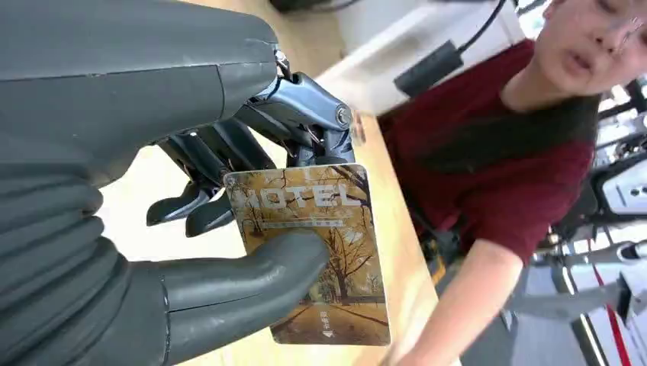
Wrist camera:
- distance camera point (x=546, y=208)
Reply in plain English.
- 0.403m from the camera.
- distance from camera to point (x=563, y=198)? Reply in plain English.
- Close to 0.403m.
- How far does point (x=563, y=198) sit from point (x=546, y=208)? Reply in plain English.
- 0.025m or so.
- Please report the distance between the lens and point (x=554, y=210). Reply in plain English.
- Depth: 0.403m.
